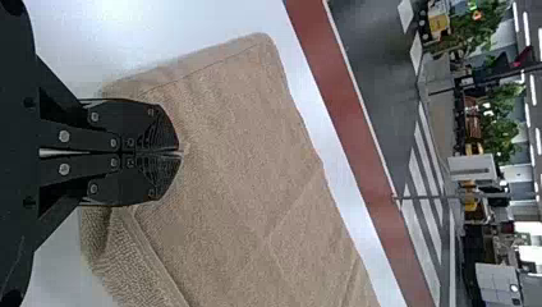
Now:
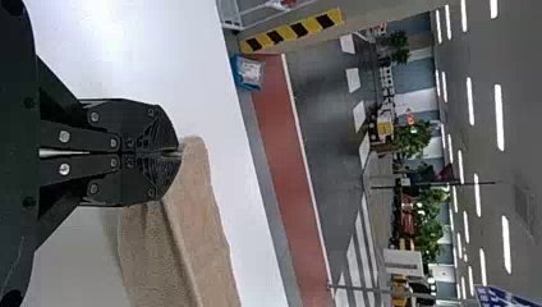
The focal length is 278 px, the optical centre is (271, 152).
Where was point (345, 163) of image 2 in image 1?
[395, 72]
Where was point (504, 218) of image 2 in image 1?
out of view
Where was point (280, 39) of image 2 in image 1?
out of view
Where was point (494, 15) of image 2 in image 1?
out of view
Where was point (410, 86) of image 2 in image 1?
out of view
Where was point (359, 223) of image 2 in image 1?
[419, 135]
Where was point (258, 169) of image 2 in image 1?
hidden
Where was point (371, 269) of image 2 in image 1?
[436, 179]
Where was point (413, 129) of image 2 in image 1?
[476, 15]
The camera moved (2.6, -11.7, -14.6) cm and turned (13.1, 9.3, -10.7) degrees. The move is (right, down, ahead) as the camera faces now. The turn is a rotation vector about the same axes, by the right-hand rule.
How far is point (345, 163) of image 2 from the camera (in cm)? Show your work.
Same point in image 1: (395, 72)
Lens distortion: small
Without the rotation = (395, 72) rotated by (-13.1, -9.3, 10.7) degrees = (347, 158)
Shift in y = 158 - 163 = -5 px, too small to triangulate
Estimated depth ~ 522.1 cm
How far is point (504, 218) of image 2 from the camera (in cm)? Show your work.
Same point in image 1: out of view, so can't triangulate
Estimated depth ~ 558.1 cm
